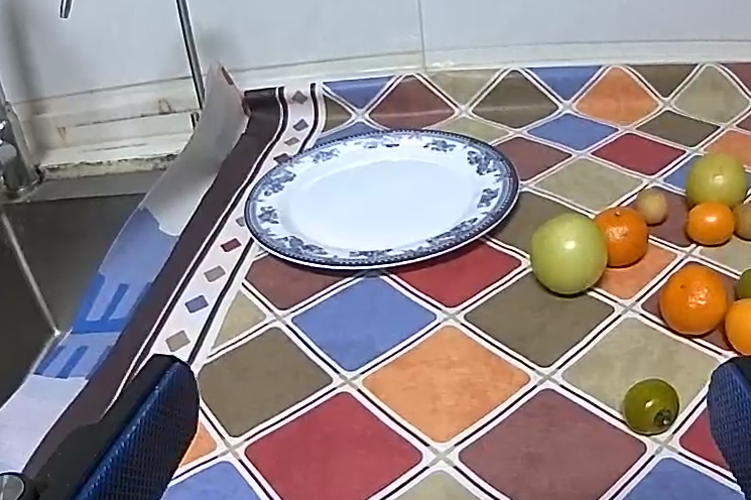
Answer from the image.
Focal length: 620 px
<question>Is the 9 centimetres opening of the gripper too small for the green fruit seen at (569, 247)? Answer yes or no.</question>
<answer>no</answer>
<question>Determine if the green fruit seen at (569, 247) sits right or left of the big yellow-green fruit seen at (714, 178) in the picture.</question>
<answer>left</answer>
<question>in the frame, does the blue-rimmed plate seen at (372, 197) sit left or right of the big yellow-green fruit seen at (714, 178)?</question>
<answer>left</answer>
